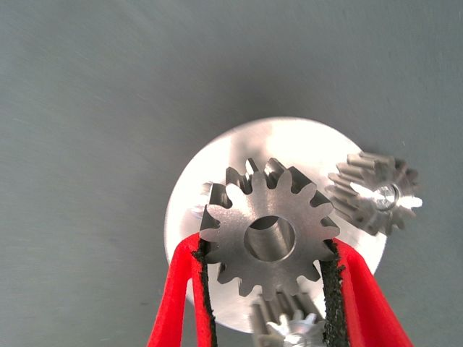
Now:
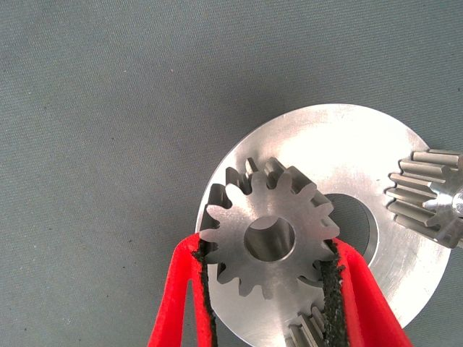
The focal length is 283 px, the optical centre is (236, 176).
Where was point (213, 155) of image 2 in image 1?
[178, 164]
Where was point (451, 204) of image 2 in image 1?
[370, 199]
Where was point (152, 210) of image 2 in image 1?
[129, 212]
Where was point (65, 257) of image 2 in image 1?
[56, 255]
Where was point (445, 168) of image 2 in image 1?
[365, 170]
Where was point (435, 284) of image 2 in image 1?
[375, 266]
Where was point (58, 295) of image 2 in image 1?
[53, 287]
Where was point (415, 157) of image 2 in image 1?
[350, 160]
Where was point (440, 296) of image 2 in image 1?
[381, 275]
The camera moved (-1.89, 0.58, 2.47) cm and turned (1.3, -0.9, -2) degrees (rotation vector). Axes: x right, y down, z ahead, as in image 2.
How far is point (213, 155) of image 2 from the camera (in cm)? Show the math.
Match in image 1: (178, 164)
Lens distortion: small
Corrected for the turn = (178, 164) rotated by (-1.3, 0.9, 2) degrees = (183, 169)
Shift in x = 183 − 213 = -30 px
Pixels from centre = 183 − 236 = -53 px
Depth = (focal length × move right − pixels from centre × move ahead) / shift = (283 × (-1.89) − (-53) × 2.47) / (-30) = (-534.87 − (-130.91)) / (-30) = -403.96 / (-30) = 13.5 cm
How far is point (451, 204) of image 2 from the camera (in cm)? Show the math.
Match in image 1: (370, 199)
Lens distortion: small
Corrected for the turn = (370, 199) rotated by (-1.3, 0.9, 2) degrees = (375, 210)
Shift in x = 375 − 451 = -76 px
Pixels from centre = 375 − 236 = 139 px
Depth = (focal length × move right − pixels from centre × move ahead) / shift = (283 × (-1.89) − 139 × 2.47) / (-76) = (-534.87 − 343.33) / (-76) = -878.2 / (-76) = 11.6 cm
